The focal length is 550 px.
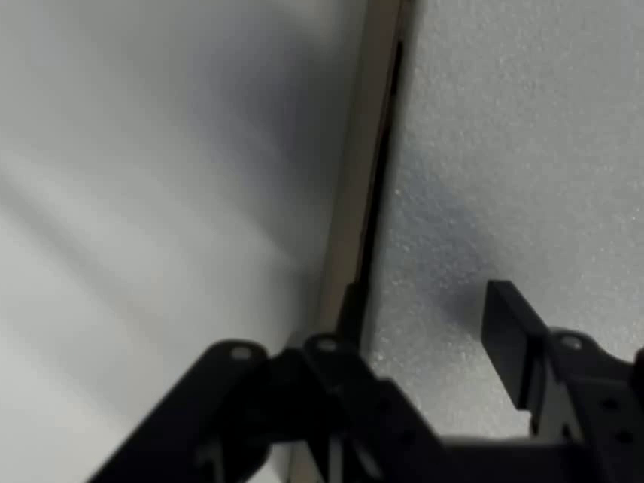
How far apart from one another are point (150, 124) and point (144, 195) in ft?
0.078

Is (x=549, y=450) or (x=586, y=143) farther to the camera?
(x=586, y=143)

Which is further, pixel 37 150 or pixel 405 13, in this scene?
pixel 37 150

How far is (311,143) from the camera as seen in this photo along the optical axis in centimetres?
19.9

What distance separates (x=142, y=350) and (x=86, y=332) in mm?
20

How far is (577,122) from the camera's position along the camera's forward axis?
16.3 cm

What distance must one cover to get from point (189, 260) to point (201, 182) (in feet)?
0.092

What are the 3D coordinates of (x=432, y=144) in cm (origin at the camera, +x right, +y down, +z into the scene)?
(3.1, -2.7, 15.4)

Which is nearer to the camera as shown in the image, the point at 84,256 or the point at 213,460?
the point at 213,460

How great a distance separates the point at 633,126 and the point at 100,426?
20.2 centimetres

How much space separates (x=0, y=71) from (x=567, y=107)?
17.3 centimetres

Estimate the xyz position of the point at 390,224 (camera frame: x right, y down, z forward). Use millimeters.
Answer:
(19, -5, 154)

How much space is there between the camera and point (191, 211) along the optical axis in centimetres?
19.3

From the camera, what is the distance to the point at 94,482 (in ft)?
0.275

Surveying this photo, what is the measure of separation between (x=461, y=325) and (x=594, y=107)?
75 millimetres

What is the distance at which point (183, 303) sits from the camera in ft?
0.644

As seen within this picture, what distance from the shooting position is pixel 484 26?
0.503 ft

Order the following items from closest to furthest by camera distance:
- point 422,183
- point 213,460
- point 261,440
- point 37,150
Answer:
point 213,460
point 261,440
point 422,183
point 37,150

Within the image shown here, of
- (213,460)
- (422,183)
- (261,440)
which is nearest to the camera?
(213,460)

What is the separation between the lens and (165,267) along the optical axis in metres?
0.193

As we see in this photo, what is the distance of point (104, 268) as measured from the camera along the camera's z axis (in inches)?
7.43

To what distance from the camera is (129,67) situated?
0.182 metres

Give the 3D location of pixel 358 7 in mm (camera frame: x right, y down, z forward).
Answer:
(13, -82, 196)
